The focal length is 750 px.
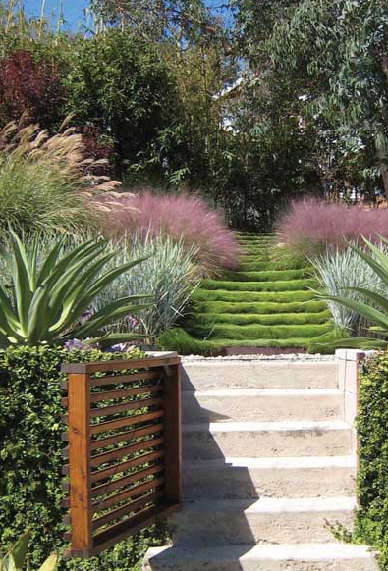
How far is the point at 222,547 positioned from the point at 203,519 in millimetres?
205

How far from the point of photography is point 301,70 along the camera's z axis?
15.6 meters

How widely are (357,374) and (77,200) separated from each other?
4.59 meters

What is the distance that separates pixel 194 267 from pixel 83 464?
4859mm

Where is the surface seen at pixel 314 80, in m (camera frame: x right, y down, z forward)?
(2.56, -4.32, 16.03)

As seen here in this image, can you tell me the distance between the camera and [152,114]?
15106 millimetres

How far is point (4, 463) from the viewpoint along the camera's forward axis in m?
4.06

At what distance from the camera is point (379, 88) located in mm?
14093

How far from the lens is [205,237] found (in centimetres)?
928

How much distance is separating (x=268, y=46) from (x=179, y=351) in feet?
33.0

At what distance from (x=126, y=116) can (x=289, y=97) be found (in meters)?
3.94

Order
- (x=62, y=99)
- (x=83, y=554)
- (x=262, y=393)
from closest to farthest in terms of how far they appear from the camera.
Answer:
(x=83, y=554) → (x=262, y=393) → (x=62, y=99)

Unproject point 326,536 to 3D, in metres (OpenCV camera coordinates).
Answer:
(0.77, 1.46, 4.28)

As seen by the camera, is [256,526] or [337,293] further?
[337,293]

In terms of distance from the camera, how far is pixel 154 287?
700cm

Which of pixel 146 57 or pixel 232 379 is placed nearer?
pixel 232 379

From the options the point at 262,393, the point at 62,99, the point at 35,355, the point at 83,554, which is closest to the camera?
the point at 83,554

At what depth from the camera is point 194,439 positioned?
16.4 feet

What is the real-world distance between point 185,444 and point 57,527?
1204 millimetres

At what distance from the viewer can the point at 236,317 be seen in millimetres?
8129

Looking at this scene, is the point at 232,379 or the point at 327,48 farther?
the point at 327,48

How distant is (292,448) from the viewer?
4955 millimetres

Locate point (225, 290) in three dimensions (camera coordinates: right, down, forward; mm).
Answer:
(383, 68, 9111)
